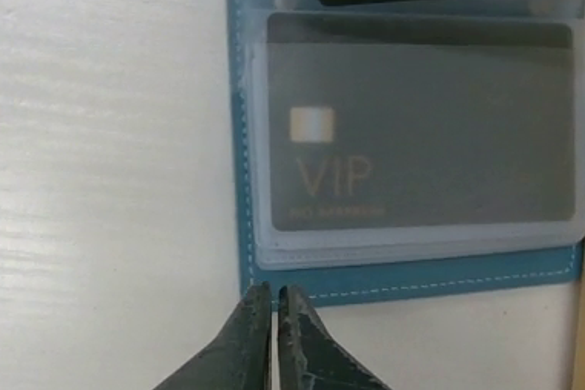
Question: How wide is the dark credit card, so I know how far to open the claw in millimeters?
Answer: 53 mm

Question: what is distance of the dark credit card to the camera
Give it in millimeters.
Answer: 172 mm

